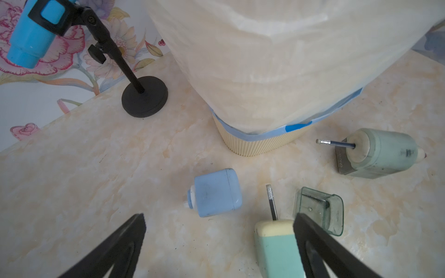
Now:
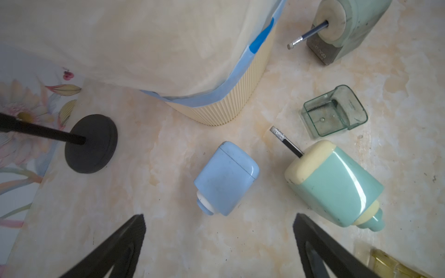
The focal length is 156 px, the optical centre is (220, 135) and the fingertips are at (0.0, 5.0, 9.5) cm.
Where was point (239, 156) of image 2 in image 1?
[234, 186]
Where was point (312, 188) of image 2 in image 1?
[266, 246]
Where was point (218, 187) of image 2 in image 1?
[207, 194]
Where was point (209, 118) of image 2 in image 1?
[232, 144]
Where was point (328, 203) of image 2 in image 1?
[270, 264]
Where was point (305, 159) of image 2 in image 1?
[275, 224]
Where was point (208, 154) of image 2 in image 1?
[214, 166]
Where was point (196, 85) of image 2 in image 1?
[238, 124]
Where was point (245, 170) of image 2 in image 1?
[232, 198]
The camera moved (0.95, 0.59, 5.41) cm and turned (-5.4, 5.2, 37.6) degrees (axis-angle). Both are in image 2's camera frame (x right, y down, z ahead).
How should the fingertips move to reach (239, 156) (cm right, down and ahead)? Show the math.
Match in image 1: (234, 186)
Lens distortion: small
Without the rotation = (234, 186) rotated by (5.4, -5.2, -37.6) degrees = (243, 157)
Shift in x = 243 - 239 = 4 px, too small to triangulate
Depth ~ 16.9 cm
Right of the camera = (x - centre x) * depth / focal length = (239 - 220) * 16.9 / 156 = 2.1 cm
Down from the camera = (y - centre y) * depth / focal length = (156 - 135) * 16.9 / 156 = 2.3 cm
From the fingertips = (right, down, depth) - fingertips = (2.1, 2.3, 16.9) - (0.0, 5.0, 9.5) = (2.1, -2.7, 7.4) cm
Between the fingers? no
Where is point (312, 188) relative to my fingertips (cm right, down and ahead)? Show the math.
Match in image 1: (266, 246)
Lens distortion: small, but non-square pixels can throw off triangulation
Depth ~ 14.8 cm
Right of the camera ~ 8.7 cm
Down from the camera ~ 4.7 cm
From the fingertips = (right, down, depth) - fingertips = (8.7, 4.7, 14.8) - (0.0, 5.0, 9.5) = (8.7, -0.3, 5.3) cm
Between the fingers? no
